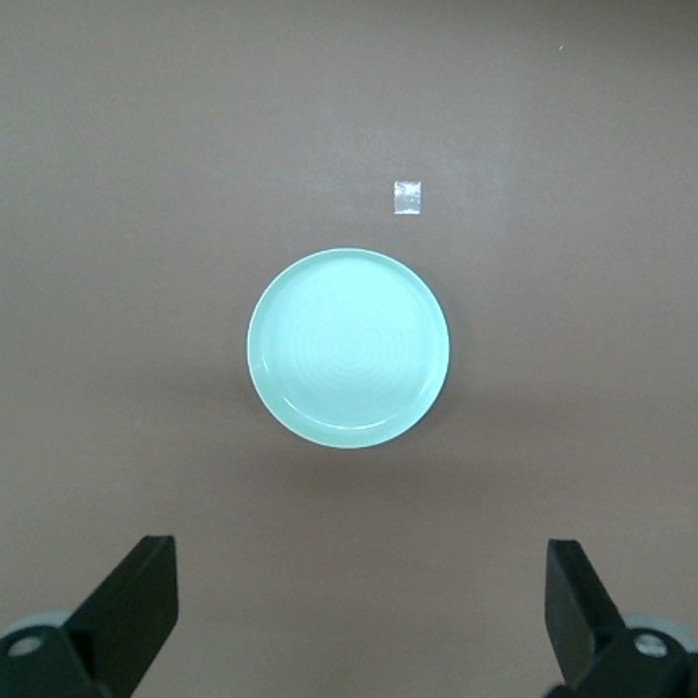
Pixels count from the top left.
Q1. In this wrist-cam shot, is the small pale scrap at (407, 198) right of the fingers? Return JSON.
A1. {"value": true}

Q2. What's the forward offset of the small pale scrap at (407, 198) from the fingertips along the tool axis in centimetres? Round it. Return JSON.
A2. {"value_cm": 43}

